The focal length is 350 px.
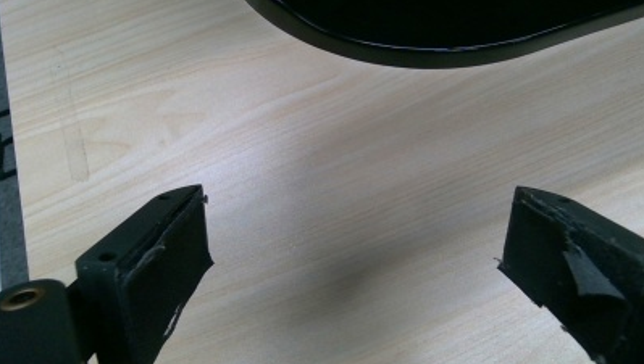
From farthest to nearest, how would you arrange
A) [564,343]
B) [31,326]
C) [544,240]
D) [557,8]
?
[557,8], [564,343], [544,240], [31,326]

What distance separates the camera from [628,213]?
0.15 meters

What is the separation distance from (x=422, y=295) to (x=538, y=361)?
0.05 m

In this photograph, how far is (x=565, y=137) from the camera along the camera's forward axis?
162 millimetres

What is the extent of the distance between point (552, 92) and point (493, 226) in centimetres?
7.5

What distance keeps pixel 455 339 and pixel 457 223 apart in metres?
0.05

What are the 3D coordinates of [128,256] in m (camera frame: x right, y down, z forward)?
(-0.036, 0.014, 0.065)

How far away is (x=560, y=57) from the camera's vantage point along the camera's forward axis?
0.571ft

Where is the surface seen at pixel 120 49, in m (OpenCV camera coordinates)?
(-0.115, -0.076, 0.199)

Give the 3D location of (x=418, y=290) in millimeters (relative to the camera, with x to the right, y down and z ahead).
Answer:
(41, 46, 147)

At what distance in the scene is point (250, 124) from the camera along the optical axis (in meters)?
0.18

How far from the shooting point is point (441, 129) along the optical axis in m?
0.17

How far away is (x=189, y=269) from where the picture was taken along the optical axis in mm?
86

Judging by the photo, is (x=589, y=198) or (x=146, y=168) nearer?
(x=589, y=198)

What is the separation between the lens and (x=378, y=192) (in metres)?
0.16

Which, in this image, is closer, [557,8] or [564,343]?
[564,343]

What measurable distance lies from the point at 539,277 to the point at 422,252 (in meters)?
0.07

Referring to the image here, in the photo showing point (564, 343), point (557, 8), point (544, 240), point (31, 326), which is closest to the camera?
point (31, 326)

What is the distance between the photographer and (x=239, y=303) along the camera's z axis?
0.497ft

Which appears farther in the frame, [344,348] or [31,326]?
[344,348]

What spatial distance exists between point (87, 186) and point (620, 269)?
20.5cm

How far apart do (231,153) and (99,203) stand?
2.73 inches

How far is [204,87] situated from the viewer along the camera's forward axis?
186 millimetres
